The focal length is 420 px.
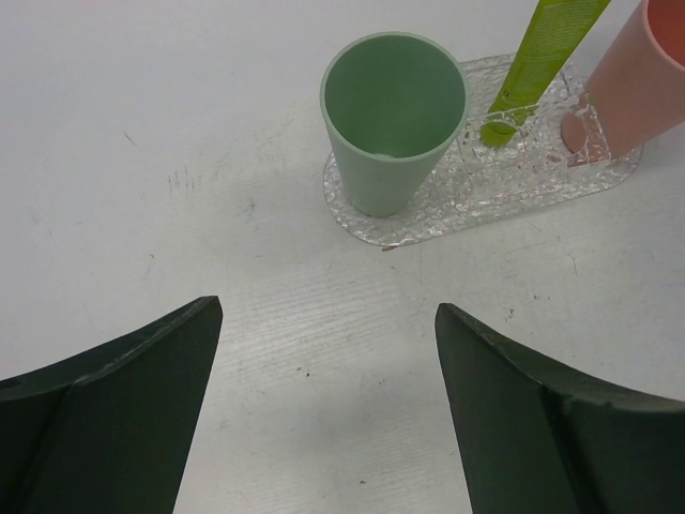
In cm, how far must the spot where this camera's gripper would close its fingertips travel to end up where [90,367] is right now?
7.9

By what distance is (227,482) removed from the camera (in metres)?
0.32

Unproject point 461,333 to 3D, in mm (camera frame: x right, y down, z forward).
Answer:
(34, 20, 117)

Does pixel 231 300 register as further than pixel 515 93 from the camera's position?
Yes

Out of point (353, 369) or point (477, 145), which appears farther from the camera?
point (477, 145)

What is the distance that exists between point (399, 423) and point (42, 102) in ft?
1.42

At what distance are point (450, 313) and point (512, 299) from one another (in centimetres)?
24.4

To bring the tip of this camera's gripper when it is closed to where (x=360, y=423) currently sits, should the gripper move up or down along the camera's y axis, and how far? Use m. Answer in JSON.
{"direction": "down", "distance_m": 0.109}

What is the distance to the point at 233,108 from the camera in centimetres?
38.9

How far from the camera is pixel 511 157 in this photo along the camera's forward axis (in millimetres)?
374

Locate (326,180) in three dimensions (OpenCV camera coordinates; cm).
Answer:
(-1.2, -7.1, 37.1)

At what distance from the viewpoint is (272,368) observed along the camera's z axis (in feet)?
1.11

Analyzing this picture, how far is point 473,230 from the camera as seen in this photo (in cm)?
36.1

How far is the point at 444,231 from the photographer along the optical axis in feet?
1.18

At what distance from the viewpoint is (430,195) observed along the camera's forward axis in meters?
0.37

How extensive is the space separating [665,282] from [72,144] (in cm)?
53.6

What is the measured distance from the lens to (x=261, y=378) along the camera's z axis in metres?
0.34

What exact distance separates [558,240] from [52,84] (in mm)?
487

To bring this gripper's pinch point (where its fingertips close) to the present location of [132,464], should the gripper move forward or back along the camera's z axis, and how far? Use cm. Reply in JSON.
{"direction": "back", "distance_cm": 6.0}

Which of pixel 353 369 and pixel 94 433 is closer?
pixel 94 433

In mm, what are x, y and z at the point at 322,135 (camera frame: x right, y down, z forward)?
(-16, -115, 382)

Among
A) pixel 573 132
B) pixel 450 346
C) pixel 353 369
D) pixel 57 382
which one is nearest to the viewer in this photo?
pixel 57 382

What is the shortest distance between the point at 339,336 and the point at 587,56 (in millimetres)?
354

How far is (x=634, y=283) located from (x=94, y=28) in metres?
0.55

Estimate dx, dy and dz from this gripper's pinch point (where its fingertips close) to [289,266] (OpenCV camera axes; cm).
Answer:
(-3.8, -1.4, 20.6)

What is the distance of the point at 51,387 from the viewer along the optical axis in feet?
0.24

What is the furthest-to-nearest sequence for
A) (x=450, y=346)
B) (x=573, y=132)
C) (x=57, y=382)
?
(x=573, y=132) → (x=450, y=346) → (x=57, y=382)
